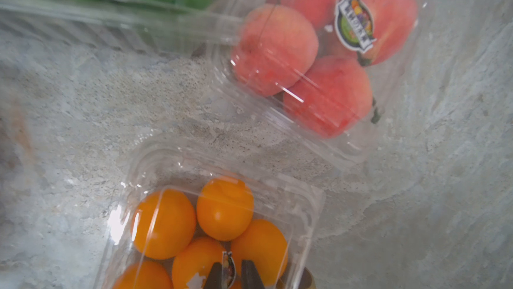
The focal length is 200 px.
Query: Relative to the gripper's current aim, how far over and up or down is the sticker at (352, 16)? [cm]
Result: 5.9 cm to the right and 10.3 cm up should do it.
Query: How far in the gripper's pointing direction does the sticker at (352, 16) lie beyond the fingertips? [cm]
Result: Approx. 5.4 cm.
